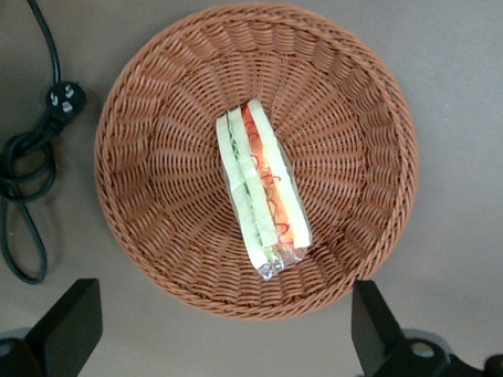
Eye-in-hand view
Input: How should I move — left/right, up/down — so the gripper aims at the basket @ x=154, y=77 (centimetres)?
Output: I'd say 8.5 cm to the left and 7.8 cm up.
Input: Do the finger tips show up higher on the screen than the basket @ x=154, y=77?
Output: No.
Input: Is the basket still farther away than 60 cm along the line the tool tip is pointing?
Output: No
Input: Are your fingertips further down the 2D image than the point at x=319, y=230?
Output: Yes.
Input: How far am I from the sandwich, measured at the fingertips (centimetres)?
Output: Approximately 18.6 cm.
